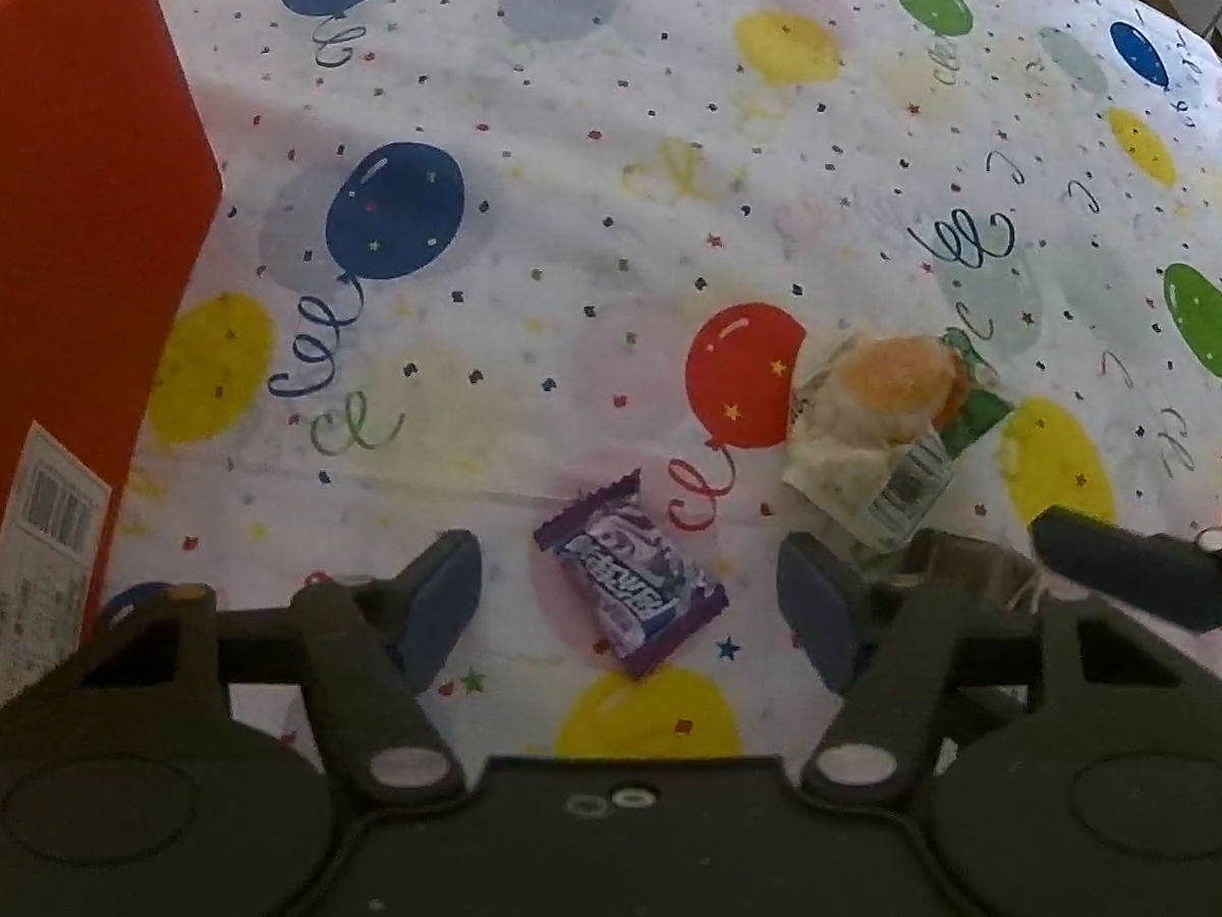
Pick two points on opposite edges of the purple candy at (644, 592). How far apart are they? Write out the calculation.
Actual size: about 3.9 cm
Edge pixels: (576, 503), (684, 643)
Apparent size = sqrt((684 - 576)^2 + (643 - 503)^2) = 177 px
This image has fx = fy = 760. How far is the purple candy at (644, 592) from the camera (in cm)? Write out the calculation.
Distance = focal length * actual size / apparent size = 760 * 3.9 / 177 = 16.7 cm
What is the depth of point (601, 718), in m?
0.150
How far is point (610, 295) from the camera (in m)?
0.199
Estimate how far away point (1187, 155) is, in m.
0.289
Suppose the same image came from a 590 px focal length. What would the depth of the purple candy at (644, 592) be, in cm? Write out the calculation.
Distance = focal length * actual size / apparent size = 590 * 3.9 / 177 = 13.0 cm
